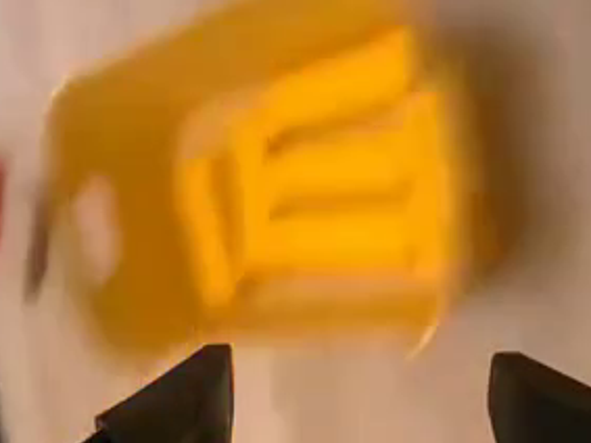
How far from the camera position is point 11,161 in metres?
0.49

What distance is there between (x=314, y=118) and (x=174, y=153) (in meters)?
0.09

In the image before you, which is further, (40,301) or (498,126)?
(40,301)

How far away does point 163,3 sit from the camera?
0.39 m

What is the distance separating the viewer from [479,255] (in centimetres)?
28.3

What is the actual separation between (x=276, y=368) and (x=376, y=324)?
3.42 inches

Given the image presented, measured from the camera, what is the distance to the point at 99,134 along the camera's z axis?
34.7cm

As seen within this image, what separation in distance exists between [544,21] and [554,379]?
0.21m

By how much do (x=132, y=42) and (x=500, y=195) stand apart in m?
0.24

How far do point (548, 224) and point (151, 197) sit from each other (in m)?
0.20

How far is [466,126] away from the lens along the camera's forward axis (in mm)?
290

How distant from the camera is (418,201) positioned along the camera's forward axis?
11.29 inches

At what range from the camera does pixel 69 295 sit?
1.510 feet

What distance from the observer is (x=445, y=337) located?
30.0cm

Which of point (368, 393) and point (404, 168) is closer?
point (404, 168)

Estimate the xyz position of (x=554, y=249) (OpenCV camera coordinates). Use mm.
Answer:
(105, 12, 271)

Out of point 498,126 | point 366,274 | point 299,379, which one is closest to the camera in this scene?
point 498,126

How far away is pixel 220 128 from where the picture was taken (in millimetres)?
352

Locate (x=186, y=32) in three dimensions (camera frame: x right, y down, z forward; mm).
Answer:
(-47, -82, 304)

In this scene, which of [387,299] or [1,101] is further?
[1,101]

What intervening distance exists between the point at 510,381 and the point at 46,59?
430 mm

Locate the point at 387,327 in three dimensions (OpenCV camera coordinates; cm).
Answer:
(4.1, 4.7, 29.6)

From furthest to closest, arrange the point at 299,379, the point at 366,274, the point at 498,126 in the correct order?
the point at 299,379
the point at 366,274
the point at 498,126
